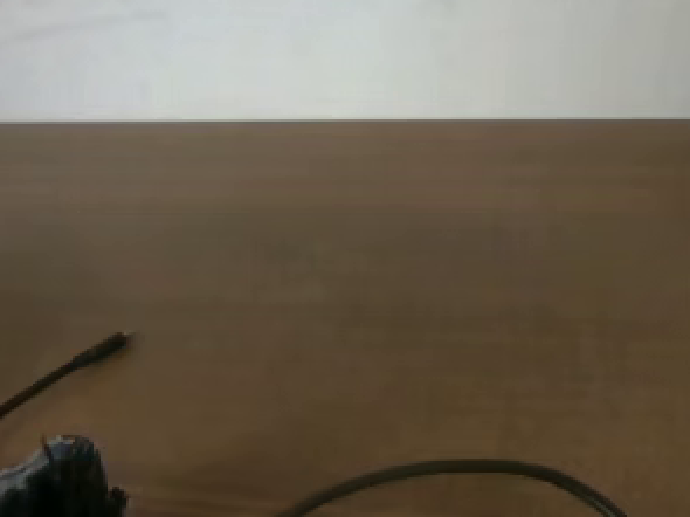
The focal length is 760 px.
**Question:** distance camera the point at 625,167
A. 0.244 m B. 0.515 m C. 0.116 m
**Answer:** B.

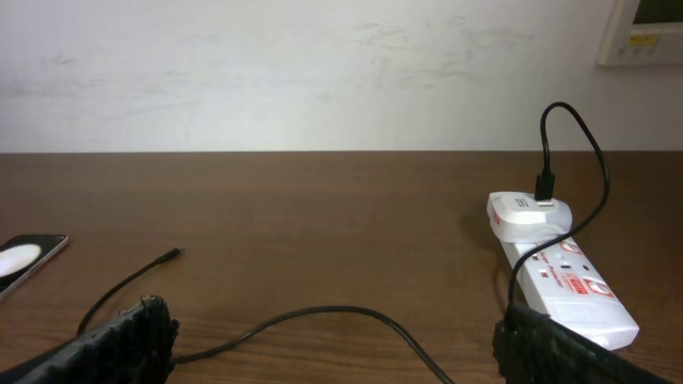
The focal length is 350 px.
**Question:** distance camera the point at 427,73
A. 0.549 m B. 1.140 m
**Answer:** A.

